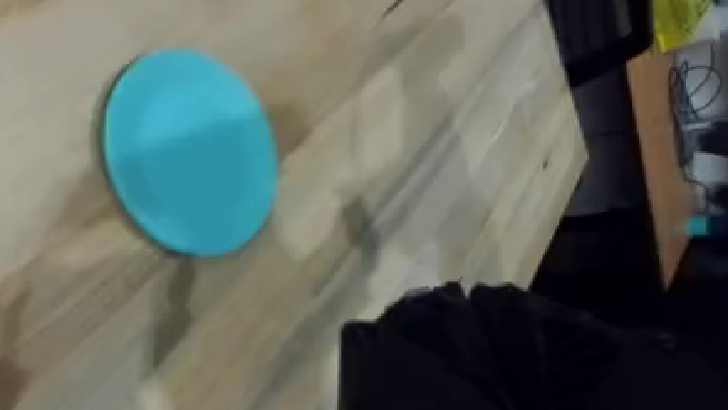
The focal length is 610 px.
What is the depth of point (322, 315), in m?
0.417
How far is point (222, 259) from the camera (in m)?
0.353
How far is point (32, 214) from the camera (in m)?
0.273
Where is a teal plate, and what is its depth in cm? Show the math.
Location: (190, 158)
Opposite edges: (189, 51), (189, 252)
Size in pixels = 252 - 51 = 201 px
Actual size ≈ 11.1 cm
Distance = focal length * actual size / size in pixels = 610 * 11.1 / 201 = 33.7 cm
